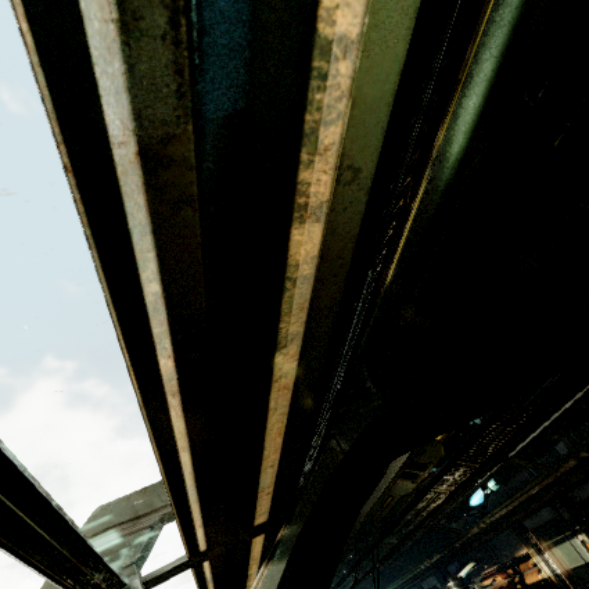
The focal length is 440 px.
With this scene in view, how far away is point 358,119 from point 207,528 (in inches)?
74.9

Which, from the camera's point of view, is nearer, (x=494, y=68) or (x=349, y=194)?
(x=349, y=194)

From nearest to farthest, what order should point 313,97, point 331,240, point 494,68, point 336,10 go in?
1. point 336,10
2. point 313,97
3. point 331,240
4. point 494,68

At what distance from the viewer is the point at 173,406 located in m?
1.18

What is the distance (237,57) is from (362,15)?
199 millimetres

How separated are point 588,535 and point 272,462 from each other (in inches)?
354

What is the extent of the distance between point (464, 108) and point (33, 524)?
6.82ft

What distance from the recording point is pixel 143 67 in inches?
24.4

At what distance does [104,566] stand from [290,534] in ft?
3.00

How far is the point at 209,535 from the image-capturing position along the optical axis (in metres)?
2.09

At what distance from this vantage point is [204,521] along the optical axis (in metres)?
1.92

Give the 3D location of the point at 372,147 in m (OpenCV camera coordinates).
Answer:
(0.15, -0.27, 0.87)

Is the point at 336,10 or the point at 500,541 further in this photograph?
the point at 500,541

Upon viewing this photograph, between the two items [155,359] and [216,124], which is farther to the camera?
[155,359]

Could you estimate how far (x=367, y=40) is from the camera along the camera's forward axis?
0.73 m

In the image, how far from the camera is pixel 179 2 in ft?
1.94

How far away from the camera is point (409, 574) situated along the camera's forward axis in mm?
12126

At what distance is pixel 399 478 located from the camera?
669cm

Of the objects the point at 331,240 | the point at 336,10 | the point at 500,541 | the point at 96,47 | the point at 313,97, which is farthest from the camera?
the point at 500,541

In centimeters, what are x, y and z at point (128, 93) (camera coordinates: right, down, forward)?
(-21, -25, 63)

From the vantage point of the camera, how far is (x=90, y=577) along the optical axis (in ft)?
5.73

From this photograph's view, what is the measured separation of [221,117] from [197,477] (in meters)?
1.27

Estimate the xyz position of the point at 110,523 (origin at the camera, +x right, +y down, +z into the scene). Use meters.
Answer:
(-0.92, 1.17, 2.23)
